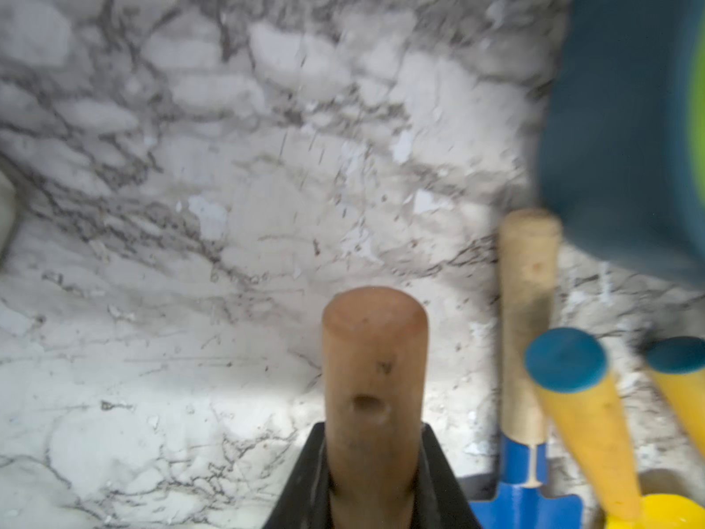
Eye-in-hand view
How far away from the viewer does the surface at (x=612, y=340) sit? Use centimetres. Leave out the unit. 14.1
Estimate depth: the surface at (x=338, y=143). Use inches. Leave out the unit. 4.8
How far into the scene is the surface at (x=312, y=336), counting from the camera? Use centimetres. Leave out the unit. 12.8
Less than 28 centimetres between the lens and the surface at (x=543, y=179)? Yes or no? Yes
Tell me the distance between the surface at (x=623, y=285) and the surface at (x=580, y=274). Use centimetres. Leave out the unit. 2.5
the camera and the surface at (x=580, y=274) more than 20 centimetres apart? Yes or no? No
